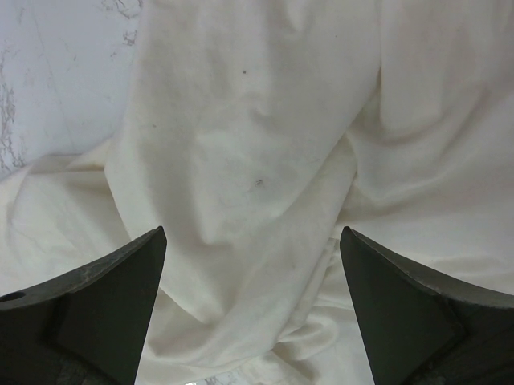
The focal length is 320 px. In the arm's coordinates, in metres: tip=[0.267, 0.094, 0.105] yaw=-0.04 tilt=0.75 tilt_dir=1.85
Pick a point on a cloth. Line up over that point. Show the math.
Cloth: at (287, 122)
Spot straight below the gripper: (284, 203)
Offset right in the image ≈ 0.002 m
Offset up in the image ≈ 0.058 m
Image right, in the arm's axes = (cos(yaw), sin(yaw)) = (cos(-0.04), sin(-0.04)) = (0.999, -0.040)
Image up, in the arm's axes = (-sin(yaw), cos(yaw)) = (0.040, 0.999)
Move = offset right × image right + offset up × image up = 0.002 × (0.999, -0.040) + 0.058 × (0.040, 0.999) = (0.004, 0.058) m
Target = tip + move = (0.267, 0.094) + (0.004, 0.058) = (0.271, 0.152) m
Distance to move = √(0.004² + 0.058²) = 0.058 m
Lined up to begin with (within 0.02 m)? 0.058 ≥ 0.02, so no
